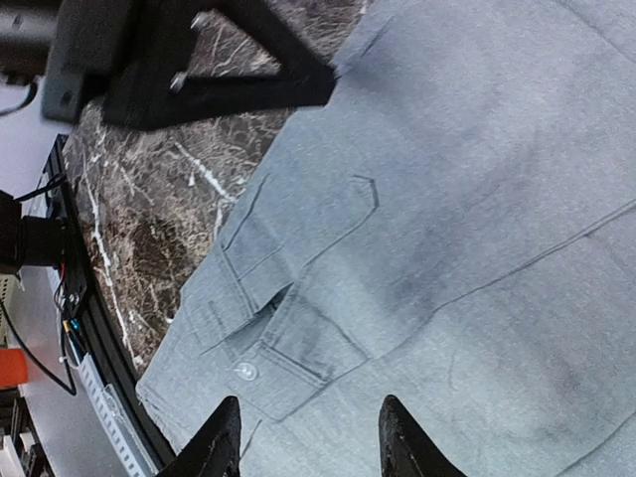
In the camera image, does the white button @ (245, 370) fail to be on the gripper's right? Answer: yes
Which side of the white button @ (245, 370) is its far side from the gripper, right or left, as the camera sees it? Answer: left
